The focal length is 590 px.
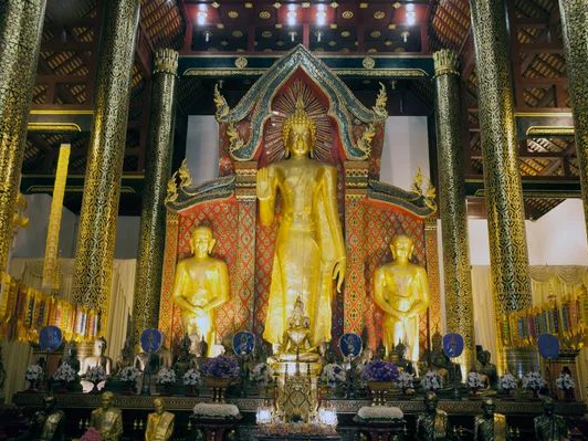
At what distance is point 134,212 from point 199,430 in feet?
32.9

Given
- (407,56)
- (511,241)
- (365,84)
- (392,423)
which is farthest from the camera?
(365,84)

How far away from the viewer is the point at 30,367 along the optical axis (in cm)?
700

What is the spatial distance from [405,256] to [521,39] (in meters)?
6.36

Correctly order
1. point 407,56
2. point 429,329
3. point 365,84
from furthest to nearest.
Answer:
1. point 365,84
2. point 407,56
3. point 429,329

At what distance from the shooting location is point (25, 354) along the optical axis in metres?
13.0

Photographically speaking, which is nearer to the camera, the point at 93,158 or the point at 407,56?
the point at 93,158

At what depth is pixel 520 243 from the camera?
8.17 metres

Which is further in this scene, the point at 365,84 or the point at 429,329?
the point at 365,84

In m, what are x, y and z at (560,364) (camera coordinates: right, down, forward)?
(4.71, 2.54, 10.32)

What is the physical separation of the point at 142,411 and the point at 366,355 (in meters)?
3.10

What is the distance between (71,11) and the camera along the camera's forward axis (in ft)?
38.1

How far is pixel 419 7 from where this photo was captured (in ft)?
44.1

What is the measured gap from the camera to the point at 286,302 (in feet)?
31.0

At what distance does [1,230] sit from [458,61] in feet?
31.7

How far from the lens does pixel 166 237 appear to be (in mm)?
10474

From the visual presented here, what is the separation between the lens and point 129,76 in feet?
31.2

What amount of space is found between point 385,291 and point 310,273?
1.27 m

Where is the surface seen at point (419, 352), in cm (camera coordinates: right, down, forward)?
(203, 213, 947)

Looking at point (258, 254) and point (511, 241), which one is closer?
point (511, 241)

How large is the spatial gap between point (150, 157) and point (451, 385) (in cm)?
709

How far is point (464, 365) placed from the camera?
962cm

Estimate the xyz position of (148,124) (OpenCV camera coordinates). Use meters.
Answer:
(-2.99, -1.98, 12.07)
